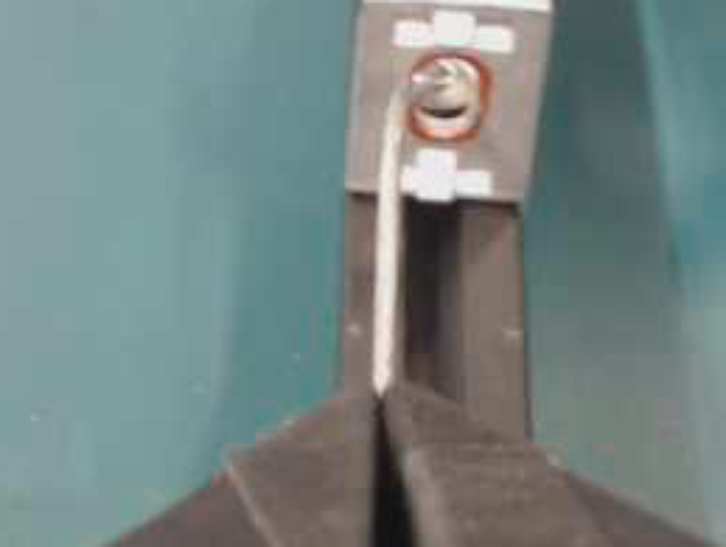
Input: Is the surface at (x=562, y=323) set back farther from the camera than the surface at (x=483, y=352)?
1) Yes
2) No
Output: 1) Yes
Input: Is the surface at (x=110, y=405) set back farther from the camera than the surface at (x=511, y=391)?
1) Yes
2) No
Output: 1) Yes
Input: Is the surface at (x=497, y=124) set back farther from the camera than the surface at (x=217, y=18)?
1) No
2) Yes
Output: 1) No
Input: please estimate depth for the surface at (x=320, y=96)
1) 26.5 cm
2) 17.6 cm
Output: 1) 26.5 cm
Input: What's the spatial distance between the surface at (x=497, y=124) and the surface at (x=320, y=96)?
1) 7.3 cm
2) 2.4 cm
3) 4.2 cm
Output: 1) 7.3 cm
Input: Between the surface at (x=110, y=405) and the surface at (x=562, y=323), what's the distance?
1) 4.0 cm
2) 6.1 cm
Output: 2) 6.1 cm
